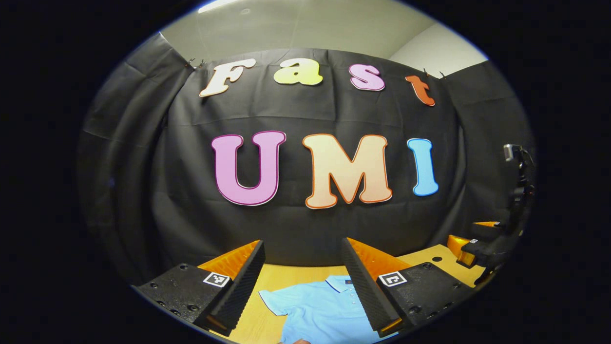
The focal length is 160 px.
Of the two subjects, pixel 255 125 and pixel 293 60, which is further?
pixel 293 60

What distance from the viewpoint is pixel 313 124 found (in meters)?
0.588

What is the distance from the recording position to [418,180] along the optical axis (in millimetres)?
534

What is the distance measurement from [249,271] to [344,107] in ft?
2.294

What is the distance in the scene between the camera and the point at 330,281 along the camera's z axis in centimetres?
40.9

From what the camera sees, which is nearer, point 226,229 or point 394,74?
point 226,229

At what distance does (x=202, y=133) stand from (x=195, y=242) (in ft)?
1.890

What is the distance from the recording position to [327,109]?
23.75 inches

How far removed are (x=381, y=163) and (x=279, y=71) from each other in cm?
72.2

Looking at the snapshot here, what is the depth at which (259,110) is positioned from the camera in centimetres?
60.0

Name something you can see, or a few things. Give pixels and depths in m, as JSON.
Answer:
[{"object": "wooden table", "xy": [285, 277], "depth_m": 0.462}]

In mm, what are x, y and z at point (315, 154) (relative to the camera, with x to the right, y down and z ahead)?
(35, -74, 563)

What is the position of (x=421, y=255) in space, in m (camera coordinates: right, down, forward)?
(0.523, 0.423, 0.454)

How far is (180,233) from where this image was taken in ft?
1.634

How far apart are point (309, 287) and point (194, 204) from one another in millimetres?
593

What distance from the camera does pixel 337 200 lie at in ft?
1.773

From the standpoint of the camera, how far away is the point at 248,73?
657 millimetres

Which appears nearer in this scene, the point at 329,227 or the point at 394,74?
the point at 329,227
